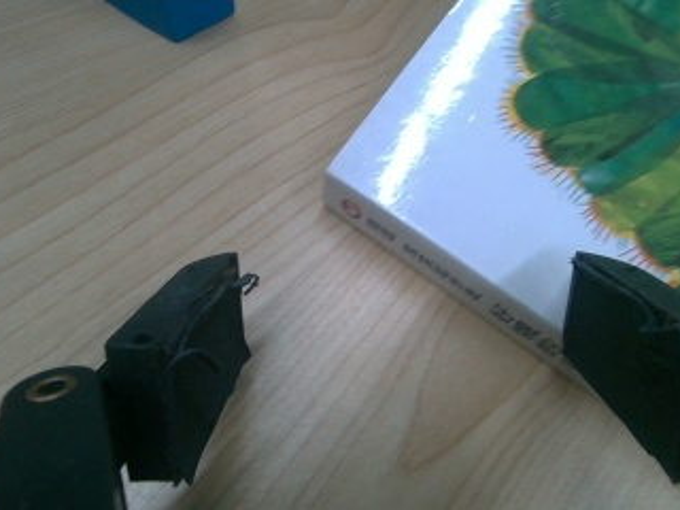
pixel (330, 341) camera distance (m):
0.115
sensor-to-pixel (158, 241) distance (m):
0.124
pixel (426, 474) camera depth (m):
0.102
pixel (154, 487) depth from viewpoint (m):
0.086
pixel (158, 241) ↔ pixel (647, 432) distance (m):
0.114
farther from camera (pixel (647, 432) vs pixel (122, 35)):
pixel (122, 35)
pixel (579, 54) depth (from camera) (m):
0.131
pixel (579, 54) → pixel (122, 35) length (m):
0.149
